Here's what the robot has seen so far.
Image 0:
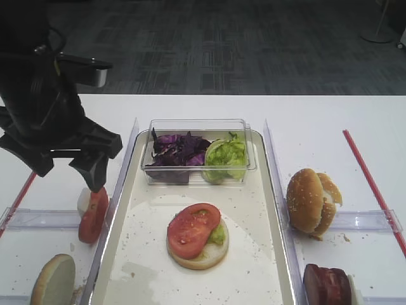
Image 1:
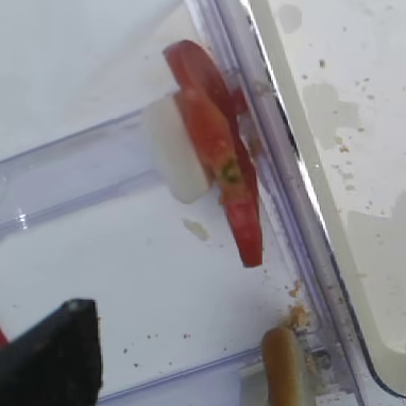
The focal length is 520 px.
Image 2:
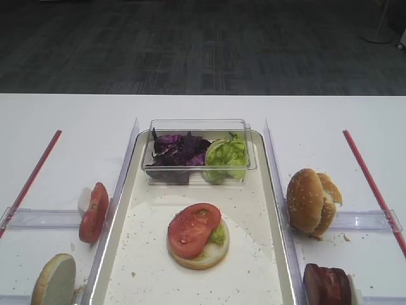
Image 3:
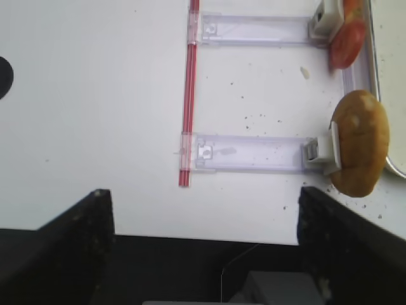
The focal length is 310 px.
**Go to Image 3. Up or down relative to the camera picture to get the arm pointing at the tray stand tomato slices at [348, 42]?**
Camera frame says up.

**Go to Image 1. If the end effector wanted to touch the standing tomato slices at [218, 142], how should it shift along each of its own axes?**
Should be 12mm left, 25mm up and 83mm forward.

